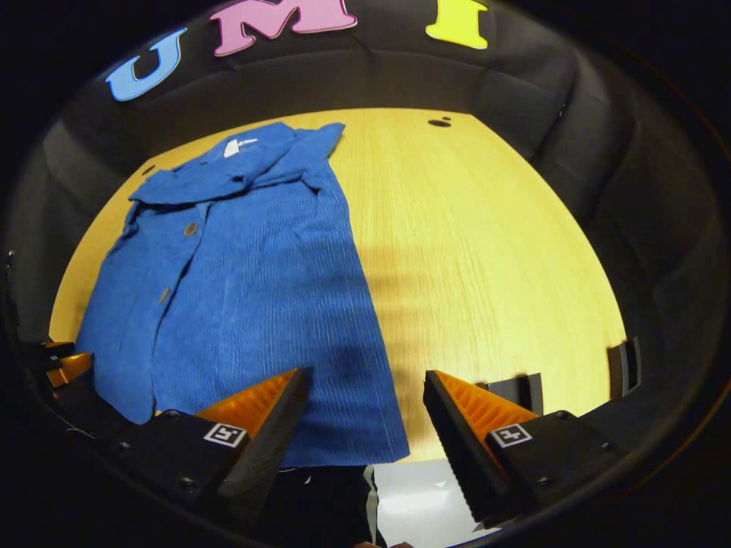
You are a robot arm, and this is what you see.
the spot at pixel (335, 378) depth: 158 millimeters
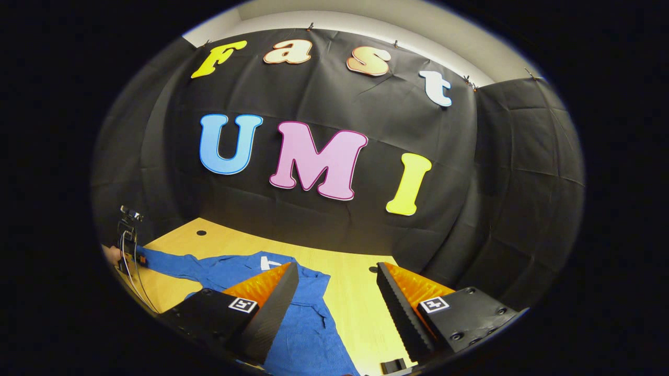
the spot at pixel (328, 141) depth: 623 millimeters
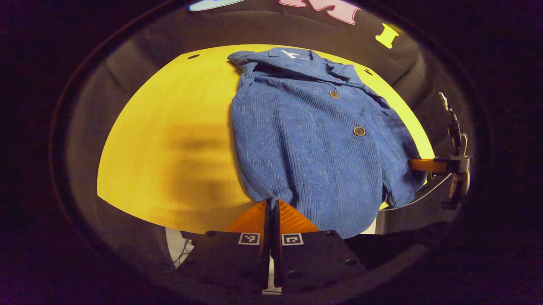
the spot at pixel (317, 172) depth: 164 millimeters
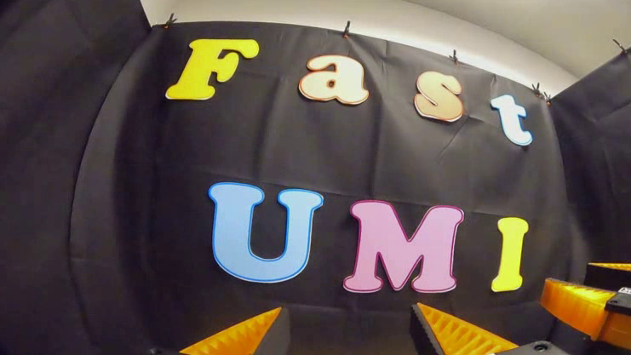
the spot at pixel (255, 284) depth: 716 millimeters
